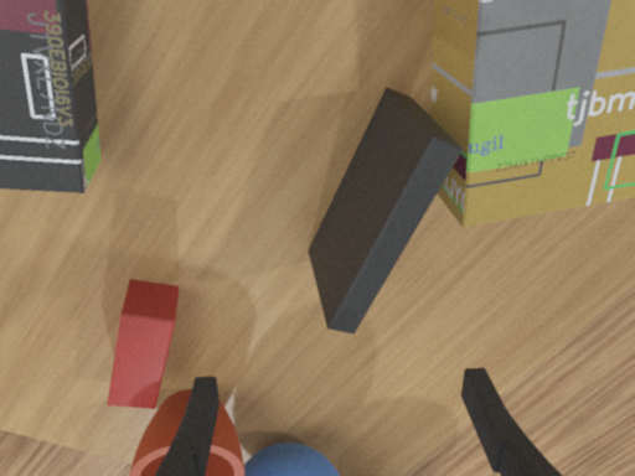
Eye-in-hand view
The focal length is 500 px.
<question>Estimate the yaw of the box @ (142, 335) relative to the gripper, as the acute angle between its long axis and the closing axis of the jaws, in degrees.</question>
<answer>72 deg</answer>
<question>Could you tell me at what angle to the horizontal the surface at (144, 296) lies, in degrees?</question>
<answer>90 deg</answer>
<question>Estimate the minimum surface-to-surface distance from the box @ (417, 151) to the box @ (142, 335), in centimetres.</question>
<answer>6cm</answer>
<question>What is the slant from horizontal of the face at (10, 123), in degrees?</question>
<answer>0 deg</answer>
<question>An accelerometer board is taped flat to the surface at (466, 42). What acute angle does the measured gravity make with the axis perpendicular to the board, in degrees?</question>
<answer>90 deg</answer>
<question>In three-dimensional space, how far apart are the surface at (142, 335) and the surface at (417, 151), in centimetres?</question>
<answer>13cm</answer>
